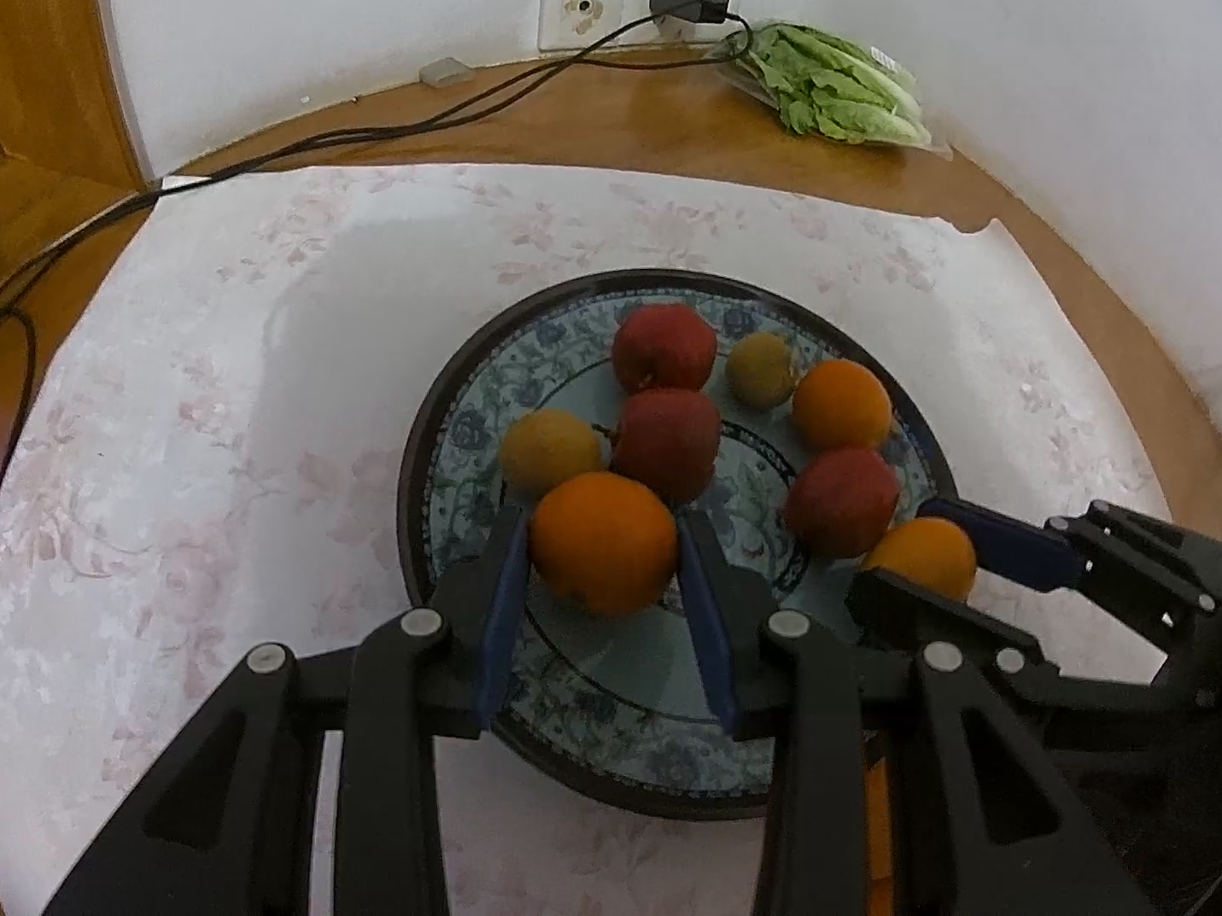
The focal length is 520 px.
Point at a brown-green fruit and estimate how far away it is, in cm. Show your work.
Location: (546, 447)
Edges: (501, 469), (592, 429)
Size in pixels = sqrt((592 - 501)^2 + (469 - 429)^2) = 99 px
Real size: about 2.6 cm
Depth = focal length * real size / size in pixels = 520 * 2.6 / 99 = 13.7 cm
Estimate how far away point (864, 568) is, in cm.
12.2
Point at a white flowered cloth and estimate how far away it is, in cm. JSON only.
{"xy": [200, 501], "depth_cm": 12.7}
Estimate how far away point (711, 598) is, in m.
0.086
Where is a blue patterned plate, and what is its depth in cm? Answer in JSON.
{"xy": [608, 709], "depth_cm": 10.9}
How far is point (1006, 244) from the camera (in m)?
0.303
